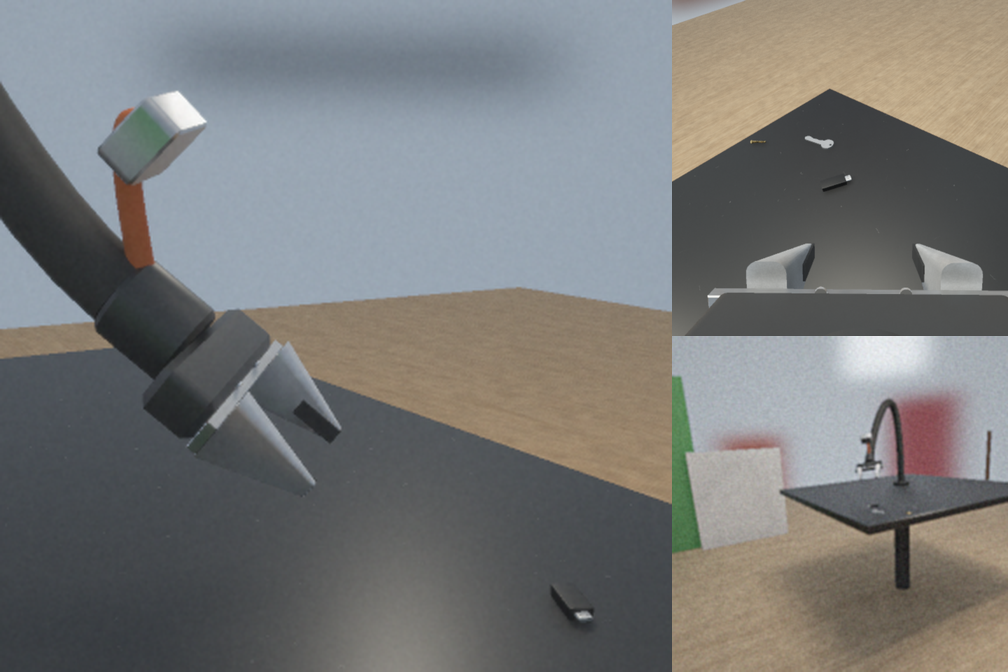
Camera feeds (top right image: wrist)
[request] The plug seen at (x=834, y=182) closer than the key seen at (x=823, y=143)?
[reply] yes
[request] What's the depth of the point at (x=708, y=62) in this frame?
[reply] 2.48m
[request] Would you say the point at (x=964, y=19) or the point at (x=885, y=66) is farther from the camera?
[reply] the point at (x=964, y=19)
